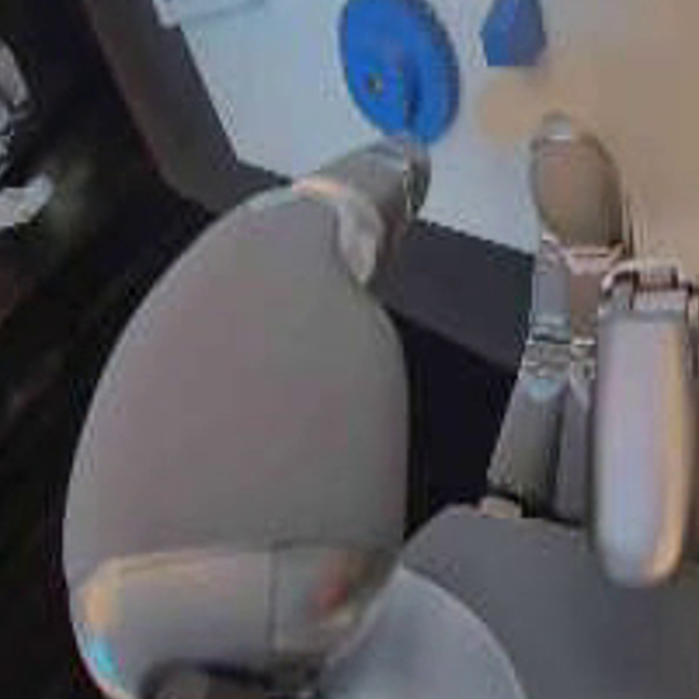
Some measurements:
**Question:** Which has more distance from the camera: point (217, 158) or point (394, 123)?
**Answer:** Point (217, 158)

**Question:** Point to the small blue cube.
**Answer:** (516, 22)

